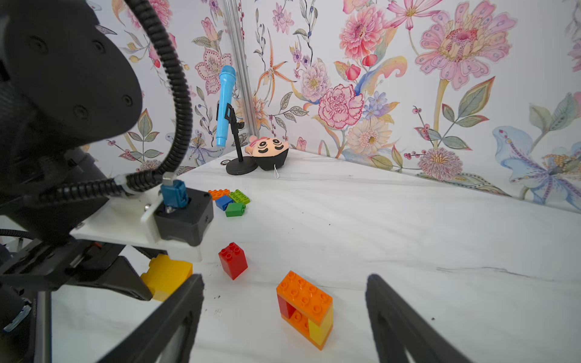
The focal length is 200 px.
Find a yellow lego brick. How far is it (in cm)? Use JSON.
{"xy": [168, 273], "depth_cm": 20.5}
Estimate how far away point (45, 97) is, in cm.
7.9
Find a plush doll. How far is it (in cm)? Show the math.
Pixel: (267, 149)
Endpoints: (260, 166), (271, 138)
Apparent size = √((271 - 260)² + (166 - 138)²) = 30 px
Physical size ≈ 9.1 cm
Distance = focal length × physical size / apparent size = 200 × 9.1 / 30 = 60.7 cm
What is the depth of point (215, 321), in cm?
28.8
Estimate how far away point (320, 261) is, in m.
0.352
